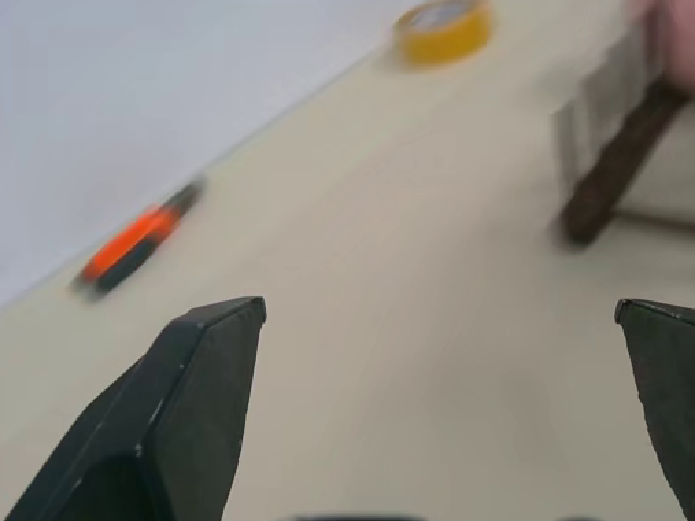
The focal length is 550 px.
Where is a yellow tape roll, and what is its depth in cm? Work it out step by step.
Position in the image: (443, 30)
Edges: (396, 42), (491, 18)
Apparent size = √((491 - 396)² + (42 - 18)²) = 98 px
Actual size ≈ 10.8 cm
Distance = focal length × actual size / apparent size = 550 × 10.8 / 98 = 60.6 cm
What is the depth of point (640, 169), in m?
0.37
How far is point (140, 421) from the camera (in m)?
0.06
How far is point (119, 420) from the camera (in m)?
0.06
